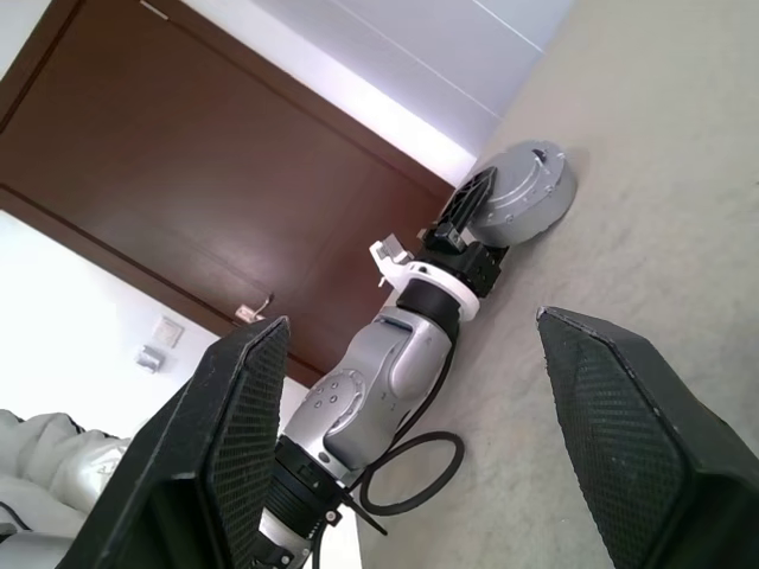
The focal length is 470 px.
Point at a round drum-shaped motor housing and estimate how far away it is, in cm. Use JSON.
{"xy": [536, 184], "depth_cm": 32.2}
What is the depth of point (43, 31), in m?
1.21
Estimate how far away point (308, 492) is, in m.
0.28
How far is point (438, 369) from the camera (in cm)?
33.2
